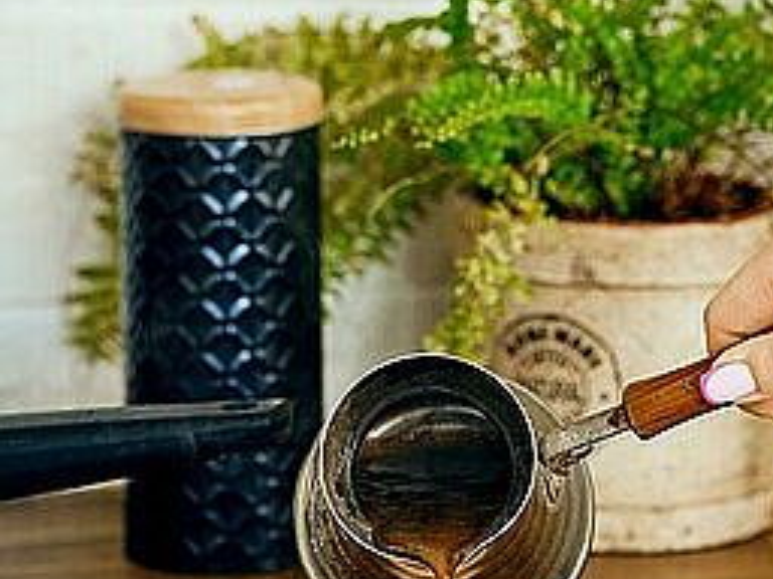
Operator: please estimate depth for the turkish coffee pot
(in metres) Reply in plain English.
Robot: From where the picture was taken, the turkish coffee pot is about 1.54 m away.
Operator: depth of the black textured canister
(in metres) Reply in plain English.
Robot: The black textured canister is at a depth of 1.70 m.
Operator: Along the viewing direction, how far away is point x=246, y=248? (in metres) Reply in plain English.
Robot: Point x=246, y=248 is at a depth of 1.69 m.
Operator: Find the depth of point x=182, y=104. (in metres) Reply in plain English.
Robot: Relative to the camera, point x=182, y=104 sits at a depth of 1.68 m.
Operator: What is the distance between the camera and point x=46, y=224? (in metres) Reply in plain English.
Robot: Point x=46, y=224 sits 1.83 m from the camera.
Operator: Measure how far point x=303, y=22 and the turkish coffee pot at x=469, y=468 are from each other. (in metres) Reply in plain English.
Robot: The straight-line distance between point x=303, y=22 and the turkish coffee pot at x=469, y=468 is 0.34 m.
Operator: Length of the straight line joining point x=46, y=224 and the black textured canister at x=221, y=306? (in metres) Reply in plain English.
Robot: Going straight from point x=46, y=224 to the black textured canister at x=221, y=306 covers 0.16 m.
Operator: Depth to point x=303, y=22, please. (in metres) Reply in plain English.
Robot: The distance from the camera to point x=303, y=22 is 1.82 m.
